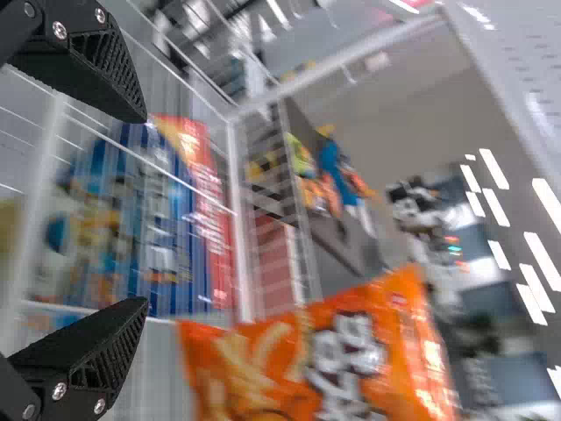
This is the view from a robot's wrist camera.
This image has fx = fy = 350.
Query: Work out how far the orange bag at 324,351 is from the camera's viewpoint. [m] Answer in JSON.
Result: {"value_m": 0.28}
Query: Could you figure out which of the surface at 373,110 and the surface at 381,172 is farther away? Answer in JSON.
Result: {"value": "surface at 381,172"}
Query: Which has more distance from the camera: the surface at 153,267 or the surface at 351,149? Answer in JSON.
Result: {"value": "surface at 351,149"}
